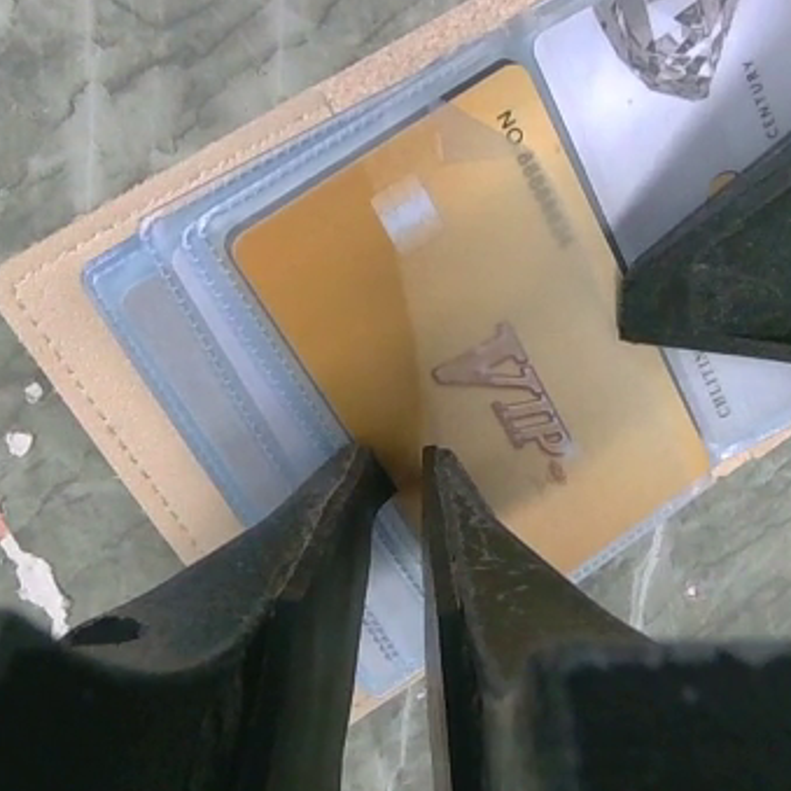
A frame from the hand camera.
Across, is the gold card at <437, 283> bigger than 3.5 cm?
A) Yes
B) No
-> A) Yes
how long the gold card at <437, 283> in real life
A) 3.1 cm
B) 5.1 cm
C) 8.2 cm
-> C) 8.2 cm
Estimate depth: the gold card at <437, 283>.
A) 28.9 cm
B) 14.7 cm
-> B) 14.7 cm
